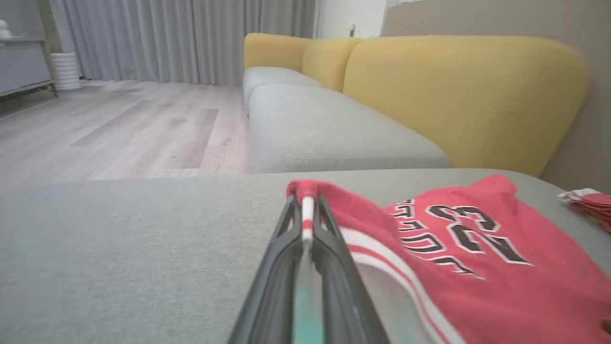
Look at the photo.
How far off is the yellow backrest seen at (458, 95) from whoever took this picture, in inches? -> 28 in.
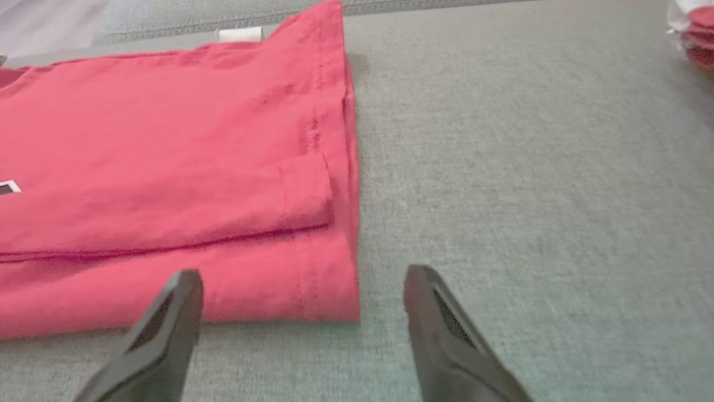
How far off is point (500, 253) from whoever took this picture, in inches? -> 7 in.
